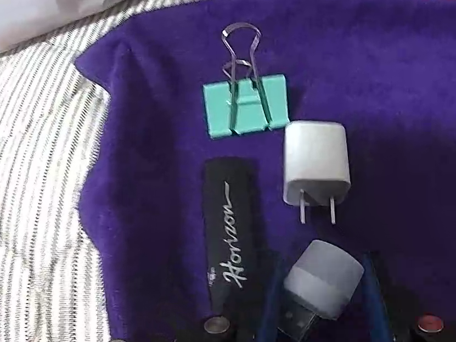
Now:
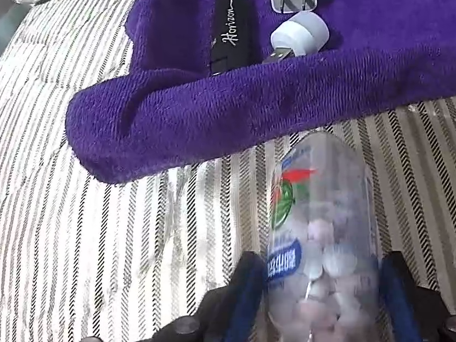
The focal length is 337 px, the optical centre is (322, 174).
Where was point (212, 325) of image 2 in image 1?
on the gripper
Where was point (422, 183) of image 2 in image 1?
out of view
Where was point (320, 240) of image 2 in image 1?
out of view
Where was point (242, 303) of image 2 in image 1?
on the gripper
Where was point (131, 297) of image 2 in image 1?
out of view
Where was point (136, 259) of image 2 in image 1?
out of view
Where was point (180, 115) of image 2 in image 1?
out of view
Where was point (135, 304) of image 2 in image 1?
out of view
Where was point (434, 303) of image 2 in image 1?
on the gripper
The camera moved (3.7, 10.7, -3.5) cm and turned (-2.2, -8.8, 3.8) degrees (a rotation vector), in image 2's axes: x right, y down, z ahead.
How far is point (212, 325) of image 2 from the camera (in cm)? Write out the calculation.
Match in image 1: it moves with the camera, so can't triangulate
Depth ≈ 7.7 cm
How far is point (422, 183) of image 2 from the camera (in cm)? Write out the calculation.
Match in image 1: out of view, so can't triangulate
Depth ≈ 14.2 cm
